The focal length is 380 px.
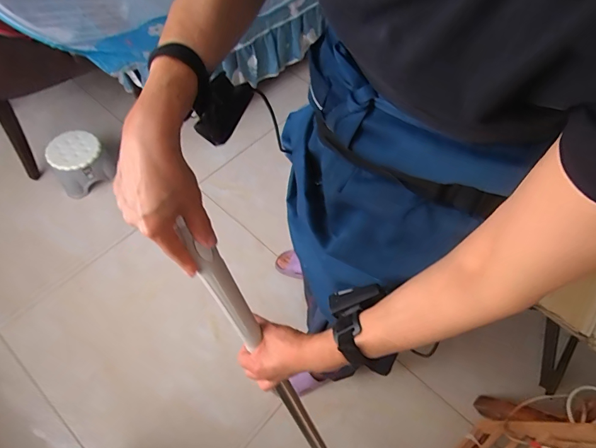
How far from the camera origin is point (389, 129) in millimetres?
351

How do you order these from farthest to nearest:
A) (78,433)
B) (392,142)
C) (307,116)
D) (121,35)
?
(121,35) → (78,433) → (307,116) → (392,142)

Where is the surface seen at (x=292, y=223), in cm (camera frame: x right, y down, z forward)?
(-1.1, -0.2, 68.3)

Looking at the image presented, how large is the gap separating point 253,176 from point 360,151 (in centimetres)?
106.6

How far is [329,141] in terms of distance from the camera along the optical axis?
1.414 ft

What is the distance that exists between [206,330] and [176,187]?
0.969 m

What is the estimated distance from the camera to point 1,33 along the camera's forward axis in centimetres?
99.8

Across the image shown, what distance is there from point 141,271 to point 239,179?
456 millimetres

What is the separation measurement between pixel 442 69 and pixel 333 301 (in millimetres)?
321

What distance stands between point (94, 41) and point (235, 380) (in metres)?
1.051

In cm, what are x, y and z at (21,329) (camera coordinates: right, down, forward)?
(-80.7, 30.7, 110.4)

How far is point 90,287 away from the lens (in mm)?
1221

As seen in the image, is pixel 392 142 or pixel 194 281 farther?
pixel 194 281

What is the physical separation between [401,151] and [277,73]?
4.635ft

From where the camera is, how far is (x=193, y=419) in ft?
3.591

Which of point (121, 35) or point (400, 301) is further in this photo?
point (121, 35)

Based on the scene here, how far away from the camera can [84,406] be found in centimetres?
107.1

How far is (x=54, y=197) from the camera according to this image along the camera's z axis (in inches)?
55.37

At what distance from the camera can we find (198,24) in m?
0.341

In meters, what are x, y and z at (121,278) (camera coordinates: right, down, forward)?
(-0.575, 0.178, 1.238)

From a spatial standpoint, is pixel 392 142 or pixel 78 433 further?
pixel 78 433

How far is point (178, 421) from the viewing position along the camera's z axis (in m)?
1.092

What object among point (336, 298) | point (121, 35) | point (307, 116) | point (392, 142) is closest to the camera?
point (392, 142)
